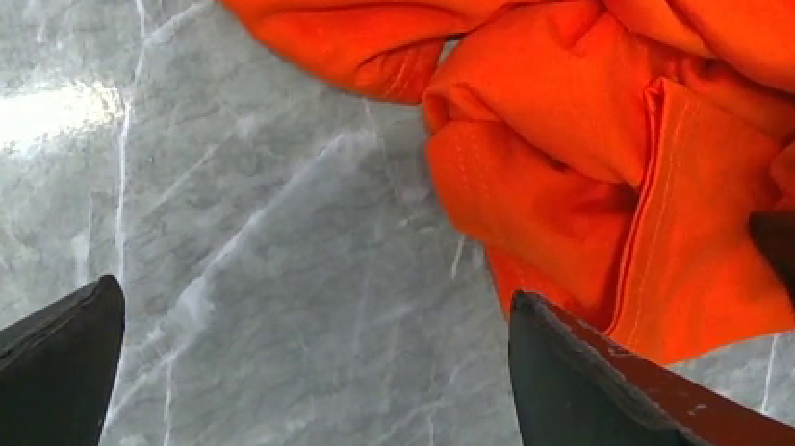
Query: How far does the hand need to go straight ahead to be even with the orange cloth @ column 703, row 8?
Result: 14.0 cm
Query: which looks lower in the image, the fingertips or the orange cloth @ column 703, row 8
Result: the fingertips
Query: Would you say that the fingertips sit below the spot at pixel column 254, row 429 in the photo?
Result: no
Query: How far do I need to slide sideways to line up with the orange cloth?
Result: right 12.8 cm
